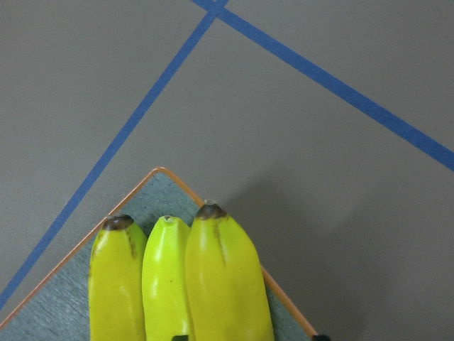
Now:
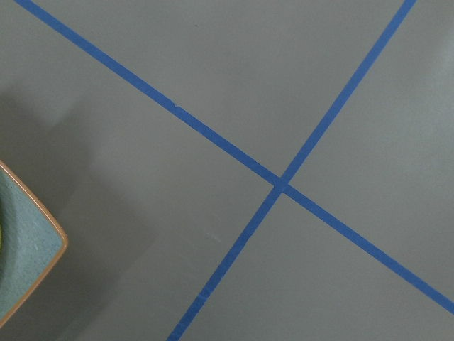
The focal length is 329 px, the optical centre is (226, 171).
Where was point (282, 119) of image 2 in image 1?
out of view
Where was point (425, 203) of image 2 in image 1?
out of view
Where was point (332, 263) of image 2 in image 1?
out of view
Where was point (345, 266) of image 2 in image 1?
out of view
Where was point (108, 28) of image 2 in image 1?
[423, 91]
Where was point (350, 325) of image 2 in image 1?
out of view
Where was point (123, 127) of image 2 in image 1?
[448, 246]
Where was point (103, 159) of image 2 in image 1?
[411, 293]
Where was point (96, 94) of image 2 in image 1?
[401, 189]
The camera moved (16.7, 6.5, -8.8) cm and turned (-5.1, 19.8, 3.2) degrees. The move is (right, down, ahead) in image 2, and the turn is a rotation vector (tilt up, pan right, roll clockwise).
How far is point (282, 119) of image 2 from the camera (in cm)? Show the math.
Same point in image 1: out of view, so can't triangulate
Estimated depth ≈ 33.6 cm
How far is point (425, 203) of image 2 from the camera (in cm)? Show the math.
Same point in image 1: out of view, so can't triangulate
Estimated depth ≈ 33.9 cm
